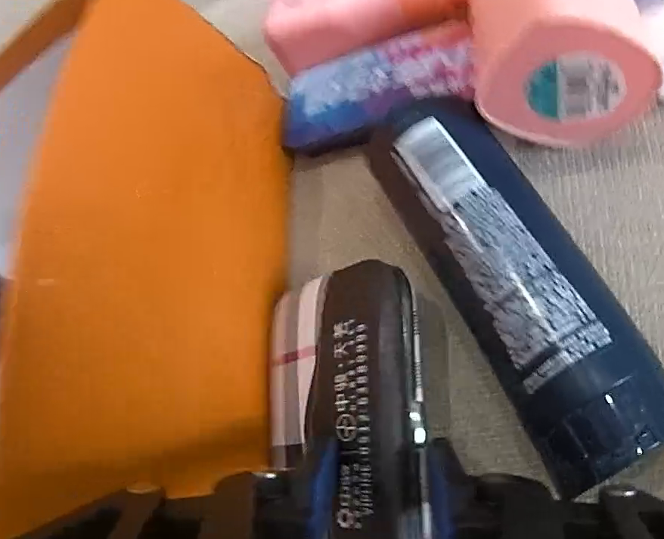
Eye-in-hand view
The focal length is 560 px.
Give me the depth of point (643,82).
Answer:
160mm
Point (150,105) or point (82,441), which one's closer?
Answer:
Point (82,441)
Does the gap between the lens and point (314,483) exceed 67mm?
Answer:
Yes
Let me know the depth of point (528,176).
Answer:
207mm
Work out how far point (250,218) is from the camera's viewpoint.
Answer:
213mm
how about point (368,336), is it farther than 300mm from the camera
Answer:
No
Point (250,218) and point (368,336): distance?
Answer:
92mm
what's the real distance point (643,82) to point (314,483)
Answer:
165mm
